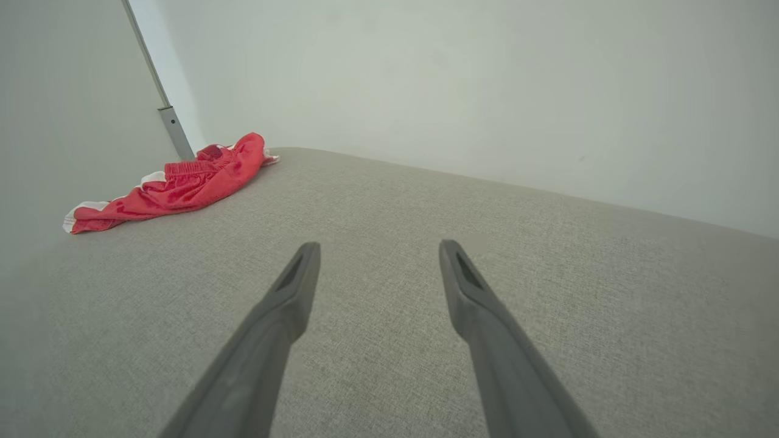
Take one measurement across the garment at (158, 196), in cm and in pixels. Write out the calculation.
Actual size ~ 28.3 cm
Opposite edges: (72, 233), (266, 150)
Size in pixels = sqrt((266 - 72)**2 + (233 - 150)**2) = 211 px
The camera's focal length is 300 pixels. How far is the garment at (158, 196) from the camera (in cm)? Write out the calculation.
Distance from the camera = focal length * actual size / size in pixels = 300 * 28.3 / 211 = 40.2 cm
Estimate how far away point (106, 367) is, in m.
0.217
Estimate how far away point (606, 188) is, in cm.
47.7
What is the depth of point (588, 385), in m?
0.166
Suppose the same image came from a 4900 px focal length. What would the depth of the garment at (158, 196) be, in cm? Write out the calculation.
Distance from the camera = focal length * actual size / size in pixels = 4900 * 28.3 / 211 = 657.2 cm
